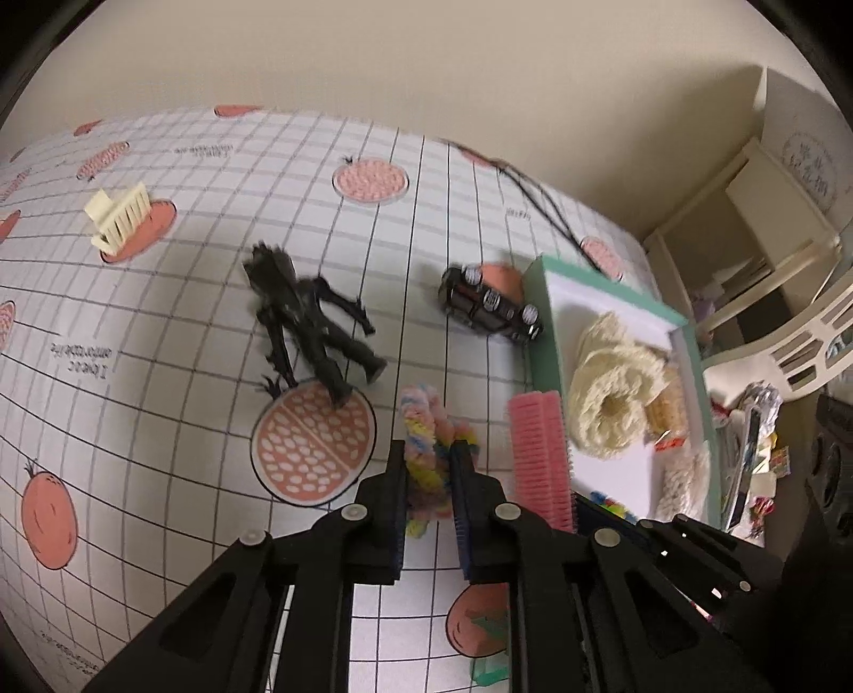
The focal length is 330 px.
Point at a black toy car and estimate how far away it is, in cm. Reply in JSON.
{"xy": [466, 297], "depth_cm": 19.4}
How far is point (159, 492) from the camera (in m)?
0.119
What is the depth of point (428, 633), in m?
0.138
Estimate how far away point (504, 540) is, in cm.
7.3
